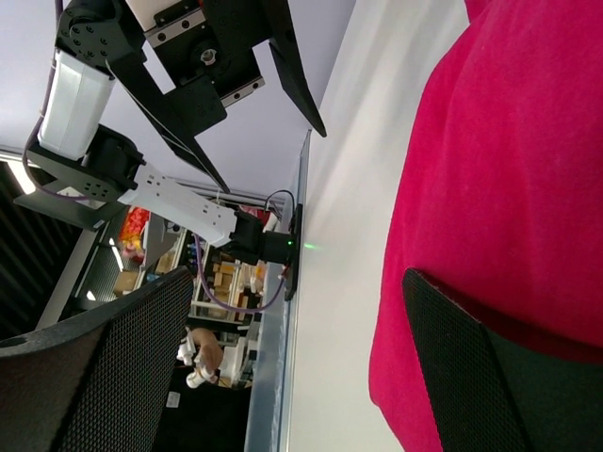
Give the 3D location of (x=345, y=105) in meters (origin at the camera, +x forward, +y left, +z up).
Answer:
(0.561, -0.064, 0.182)

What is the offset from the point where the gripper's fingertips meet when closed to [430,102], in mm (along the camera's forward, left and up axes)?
(17, -60, 74)

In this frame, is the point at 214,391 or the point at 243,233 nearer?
the point at 243,233

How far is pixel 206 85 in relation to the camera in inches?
12.17

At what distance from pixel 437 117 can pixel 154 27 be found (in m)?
0.23

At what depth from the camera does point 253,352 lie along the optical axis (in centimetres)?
114.1

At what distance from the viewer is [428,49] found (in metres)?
0.29

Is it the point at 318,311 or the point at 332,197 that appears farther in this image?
the point at 332,197

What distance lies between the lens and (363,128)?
435 mm

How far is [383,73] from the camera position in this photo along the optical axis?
1.296ft

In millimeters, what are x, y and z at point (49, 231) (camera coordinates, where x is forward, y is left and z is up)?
(4200, 2915, -64)

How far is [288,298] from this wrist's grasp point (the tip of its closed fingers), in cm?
57.3

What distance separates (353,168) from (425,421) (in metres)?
0.34

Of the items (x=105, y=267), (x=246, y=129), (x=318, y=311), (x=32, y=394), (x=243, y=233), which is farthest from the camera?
(x=105, y=267)

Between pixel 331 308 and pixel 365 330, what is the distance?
0.12 m

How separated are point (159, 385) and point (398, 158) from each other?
0.841 feet

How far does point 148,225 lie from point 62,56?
0.73 m

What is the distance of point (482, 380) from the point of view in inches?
3.26

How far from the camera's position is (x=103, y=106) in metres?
0.43

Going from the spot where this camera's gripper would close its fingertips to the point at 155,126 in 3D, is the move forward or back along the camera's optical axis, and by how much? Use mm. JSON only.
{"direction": "forward", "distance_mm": 152}

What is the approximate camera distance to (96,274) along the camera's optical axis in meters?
4.47

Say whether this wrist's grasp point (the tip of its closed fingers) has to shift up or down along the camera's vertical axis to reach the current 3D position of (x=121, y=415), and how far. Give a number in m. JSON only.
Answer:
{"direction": "down", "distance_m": 0.029}

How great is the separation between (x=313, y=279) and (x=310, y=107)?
30.9cm

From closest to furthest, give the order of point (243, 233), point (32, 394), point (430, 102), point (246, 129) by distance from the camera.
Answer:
point (32, 394) < point (430, 102) < point (243, 233) < point (246, 129)

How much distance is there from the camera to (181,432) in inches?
49.01

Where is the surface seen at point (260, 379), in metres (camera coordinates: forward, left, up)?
(0.928, 0.107, -0.390)
